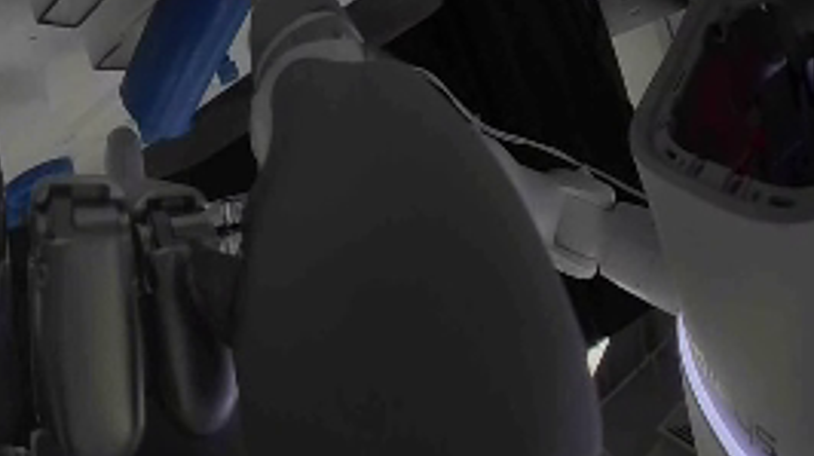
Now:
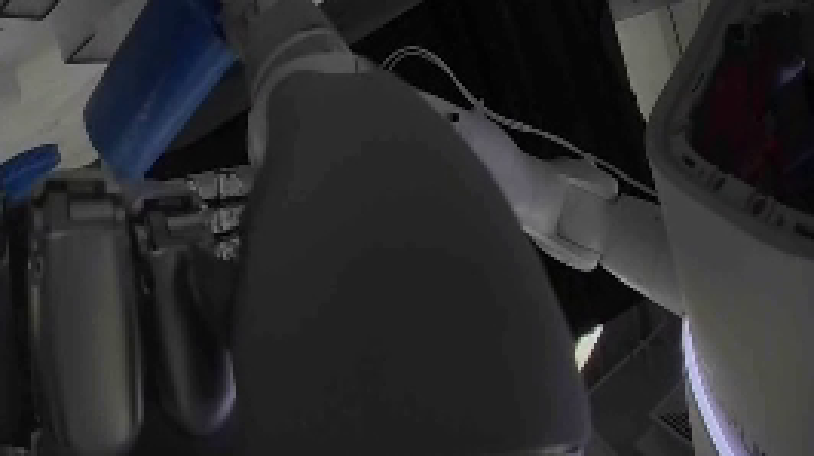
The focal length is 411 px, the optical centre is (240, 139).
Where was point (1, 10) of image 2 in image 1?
[42, 17]
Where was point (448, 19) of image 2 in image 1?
[447, 40]
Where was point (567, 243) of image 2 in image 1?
[566, 252]
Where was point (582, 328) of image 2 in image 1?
[591, 340]
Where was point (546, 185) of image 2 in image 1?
[543, 195]
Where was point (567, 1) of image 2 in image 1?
[563, 17]
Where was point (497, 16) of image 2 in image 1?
[494, 35]
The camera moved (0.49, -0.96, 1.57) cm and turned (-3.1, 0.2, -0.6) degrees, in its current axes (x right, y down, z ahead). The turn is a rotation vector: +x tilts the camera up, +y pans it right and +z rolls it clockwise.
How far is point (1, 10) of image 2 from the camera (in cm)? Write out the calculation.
In image 1: (42, 17)
Lens distortion: too large to triangulate
Depth: about 10.6 cm
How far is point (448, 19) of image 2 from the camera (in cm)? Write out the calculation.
In image 1: (447, 40)
Lens distortion: too large to triangulate
Depth: about 120.1 cm
